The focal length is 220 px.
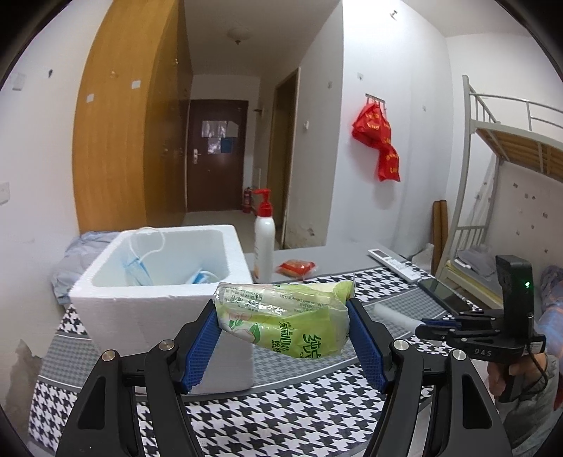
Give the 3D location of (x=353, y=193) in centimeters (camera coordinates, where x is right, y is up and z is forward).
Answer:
(52.1, 37.5, 151.5)

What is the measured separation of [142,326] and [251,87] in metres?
4.161

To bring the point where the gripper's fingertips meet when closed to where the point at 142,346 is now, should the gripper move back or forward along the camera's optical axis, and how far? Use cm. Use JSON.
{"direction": "forward", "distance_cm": 2.4}

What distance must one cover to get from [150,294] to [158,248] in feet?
0.515

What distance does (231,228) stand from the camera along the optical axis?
30.2cm

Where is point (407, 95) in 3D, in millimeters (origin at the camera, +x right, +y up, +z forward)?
(1088, 1310, 1323)

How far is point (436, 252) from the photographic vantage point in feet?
6.446

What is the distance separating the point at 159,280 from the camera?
0.292m

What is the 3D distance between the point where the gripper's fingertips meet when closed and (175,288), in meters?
0.091

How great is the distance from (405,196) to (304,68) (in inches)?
62.08

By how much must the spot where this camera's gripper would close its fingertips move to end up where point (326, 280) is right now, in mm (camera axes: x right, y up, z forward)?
(100, -48, 364)

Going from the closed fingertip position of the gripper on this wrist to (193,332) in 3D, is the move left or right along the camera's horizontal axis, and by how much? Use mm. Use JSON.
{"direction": "left", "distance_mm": 40}

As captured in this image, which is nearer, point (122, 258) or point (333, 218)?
point (122, 258)

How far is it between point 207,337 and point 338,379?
24.1 cm

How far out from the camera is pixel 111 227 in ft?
3.705

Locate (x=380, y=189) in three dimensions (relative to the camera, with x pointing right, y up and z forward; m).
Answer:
(0.785, 0.445, 1.582)

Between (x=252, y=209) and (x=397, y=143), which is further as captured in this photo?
(x=252, y=209)

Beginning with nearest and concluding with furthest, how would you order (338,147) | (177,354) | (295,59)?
1. (177,354)
2. (338,147)
3. (295,59)

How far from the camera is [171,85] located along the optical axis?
1415mm

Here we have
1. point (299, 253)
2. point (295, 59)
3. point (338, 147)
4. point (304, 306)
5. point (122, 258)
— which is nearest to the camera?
point (304, 306)

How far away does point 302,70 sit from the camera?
1.660 metres

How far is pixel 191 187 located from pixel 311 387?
384.4 centimetres

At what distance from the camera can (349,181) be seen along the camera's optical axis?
146.5 centimetres

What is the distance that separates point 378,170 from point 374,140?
0.854 ft

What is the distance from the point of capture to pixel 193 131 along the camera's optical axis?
3.125 metres

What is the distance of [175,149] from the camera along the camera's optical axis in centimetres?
223.7
